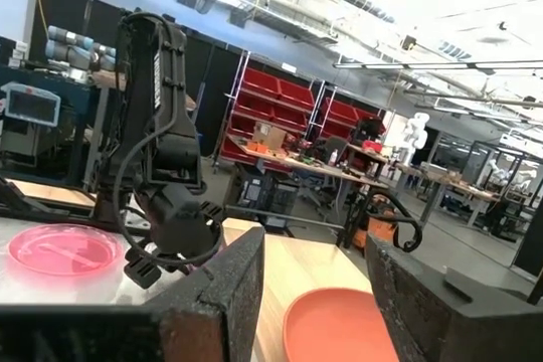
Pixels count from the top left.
**Question:** Is the red plate at 343,322 rightward of where the gripper currently is?
**Answer:** Yes

**Question:** How far is the red plate at 343,322 beyond where the jaws currently end, along the gripper axis (centimeters)?
**Answer:** 14.4 cm

**Question:** Along the gripper's own up/down axis, how far is the red plate at 343,322 from the gripper's pointing line (centimeters)?
**Answer:** Down by 17.5 cm

